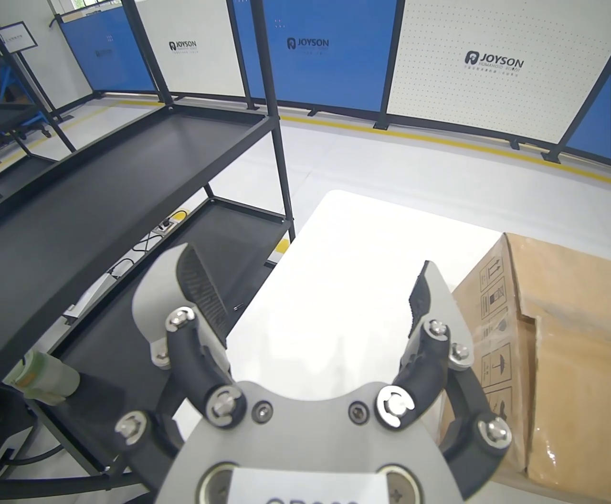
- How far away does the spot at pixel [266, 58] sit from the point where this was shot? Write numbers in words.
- Forty-six centimetres.
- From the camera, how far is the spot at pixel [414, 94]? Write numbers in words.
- One hundred ninety-six centimetres.
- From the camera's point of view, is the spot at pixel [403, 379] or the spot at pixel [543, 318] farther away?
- The spot at pixel [543, 318].
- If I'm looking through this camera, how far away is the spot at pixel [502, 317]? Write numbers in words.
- Twenty-two centimetres.
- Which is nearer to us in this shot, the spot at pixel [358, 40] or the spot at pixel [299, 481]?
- The spot at pixel [299, 481].
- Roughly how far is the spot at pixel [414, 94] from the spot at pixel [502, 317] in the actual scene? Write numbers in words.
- Two hundred thirty-eight centimetres.
